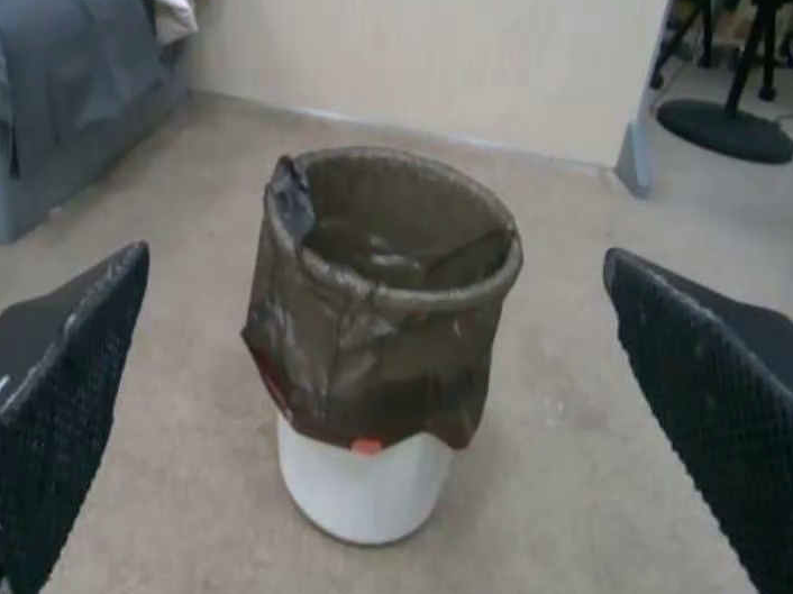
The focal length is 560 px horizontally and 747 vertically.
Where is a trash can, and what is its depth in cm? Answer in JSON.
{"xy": [390, 258], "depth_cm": 67.2}
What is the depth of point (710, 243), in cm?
121.8
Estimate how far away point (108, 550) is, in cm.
53.3
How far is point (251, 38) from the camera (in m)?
1.470
